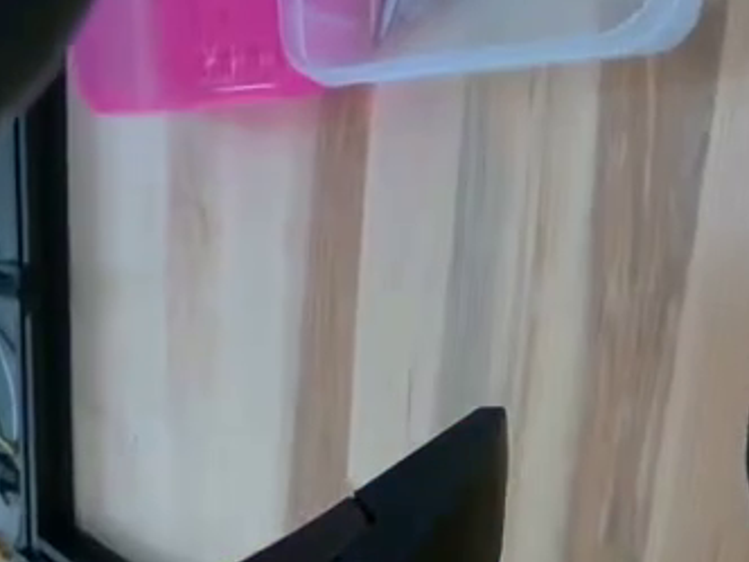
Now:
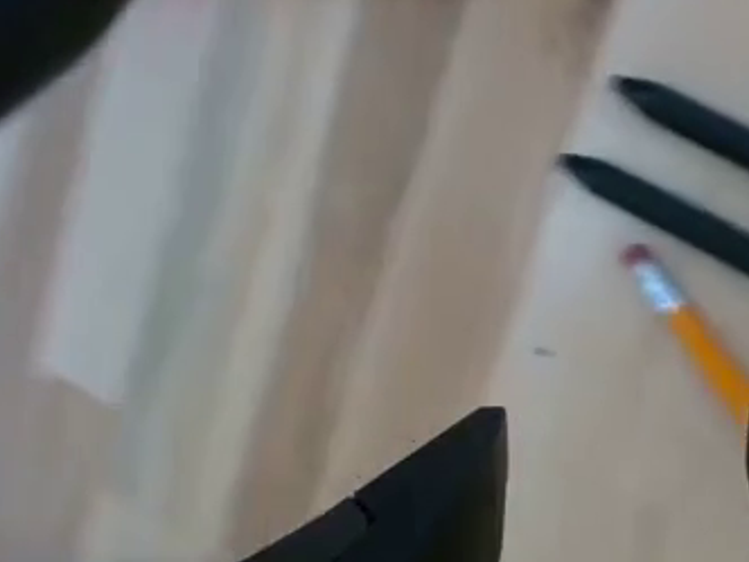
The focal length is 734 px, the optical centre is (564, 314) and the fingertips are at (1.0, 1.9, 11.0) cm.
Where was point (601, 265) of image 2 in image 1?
out of view
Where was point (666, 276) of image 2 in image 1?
out of view
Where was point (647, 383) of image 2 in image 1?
out of view
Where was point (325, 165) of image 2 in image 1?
[592, 266]
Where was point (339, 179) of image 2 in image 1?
[608, 278]
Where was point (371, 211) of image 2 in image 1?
[648, 308]
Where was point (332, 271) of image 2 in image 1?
[617, 374]
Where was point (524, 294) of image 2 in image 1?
out of view
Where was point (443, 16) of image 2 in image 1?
[695, 97]
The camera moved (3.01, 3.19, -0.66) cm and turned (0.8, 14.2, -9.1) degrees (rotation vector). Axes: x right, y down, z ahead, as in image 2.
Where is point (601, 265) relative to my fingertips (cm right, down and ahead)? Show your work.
Same point in image 1: out of view, so can't triangulate
Depth ≈ 20.0 cm
Right of the camera = (x - centre x) × depth / focal length = (601 - 564) × 20.0 / 734 = 1.0 cm
Down from the camera = (y - centre y) × depth / focal length = (265 - 314) × 20.0 / 734 = -1.3 cm
Offset = (right, down, depth) - fingertips = (1.0, -1.3, 20.0) - (1.0, 1.9, 11.0) = (0.0, -3.2, 9.0) cm
Would closing now pinch that exact spot? no
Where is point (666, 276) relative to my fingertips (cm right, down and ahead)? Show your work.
Same point in image 1: out of view, so can't triangulate
Depth ≈ 19.5 cm
Right of the camera = (x - centre x) × depth / focal length = (666 - 564) × 19.5 / 734 = 2.7 cm
Down from the camera = (y - centre y) × depth / focal length = (276 - 314) × 19.5 / 734 = -1.0 cm
Offset = (right, down, depth) - fingertips = (2.7, -1.0, 19.5) - (1.0, 1.9, 11.0) = (1.7, -2.9, 8.5) cm
Would closing now pinch that exact spot? no
